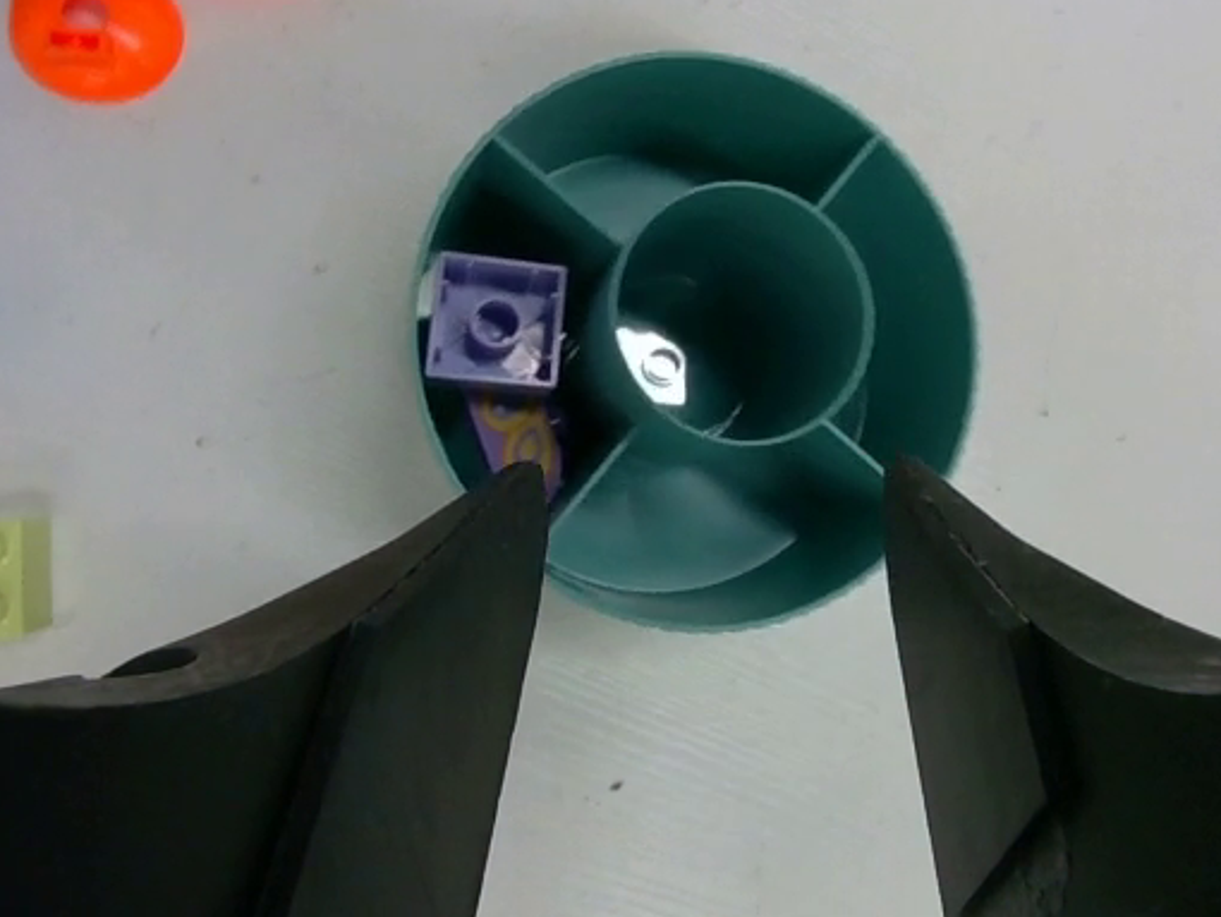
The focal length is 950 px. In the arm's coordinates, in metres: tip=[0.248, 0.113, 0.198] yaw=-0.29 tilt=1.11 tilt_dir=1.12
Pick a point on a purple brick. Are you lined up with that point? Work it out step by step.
Purple brick: at (499, 307)
Spot straight below the gripper: (585, 522)
Offset right in the image ≈ -0.031 m
Offset up in the image ≈ 0.050 m
Image right, in the arm's axes = (cos(yaw), sin(yaw)) = (cos(-0.29), sin(-0.29)) = (0.958, -0.286)
Image up, in the arm's axes = (-sin(yaw), cos(yaw)) = (0.286, 0.958)
Move = offset right × image right + offset up × image up = -0.031 × (0.958, -0.286) + 0.050 × (0.286, 0.958) = (-0.015, 0.057) m
Goal = tip + move = (0.248, 0.113) + (-0.015, 0.057) = (0.233, 0.170) m
Length of the move = √((-0.015)² + 0.057²) = 0.059 m
Lined up (within 0.02 m)? 0.059 ≥ 0.02, so no
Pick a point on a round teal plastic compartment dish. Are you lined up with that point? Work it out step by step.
Round teal plastic compartment dish: at (772, 336)
Spot straight below the gripper: (585, 522)
Offset right in the image ≈ 0.048 m
Offset up in the image ≈ 0.052 m
Image right, in the arm's axes = (cos(yaw), sin(yaw)) = (cos(-0.29), sin(-0.29)) = (0.958, -0.286)
Image up, in the arm's axes = (-sin(yaw), cos(yaw)) = (0.286, 0.958)
Move = offset right × image right + offset up × image up = 0.048 × (0.958, -0.286) + 0.052 × (0.286, 0.958) = (0.061, 0.036) m
Goal = tip + move = (0.248, 0.113) + (0.061, 0.036) = (0.309, 0.149) m
Length of the move = √(0.061² + 0.036²) = 0.071 m
Lined up (within 0.02 m)? 0.071 ≥ 0.02, so no
